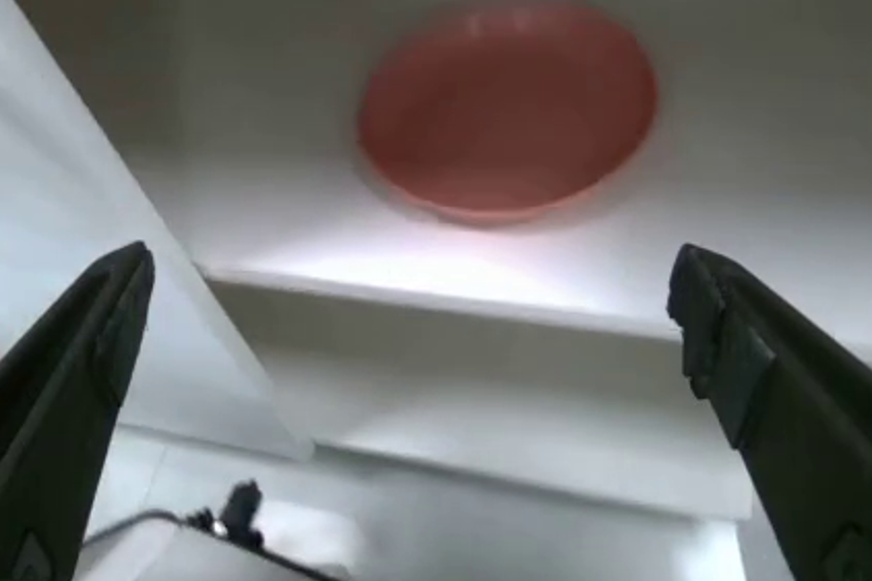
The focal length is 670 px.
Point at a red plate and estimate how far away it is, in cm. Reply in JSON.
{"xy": [507, 112], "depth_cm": 36.7}
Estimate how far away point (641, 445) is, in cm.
54.3
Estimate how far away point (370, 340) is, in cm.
63.2
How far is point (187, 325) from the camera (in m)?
0.41
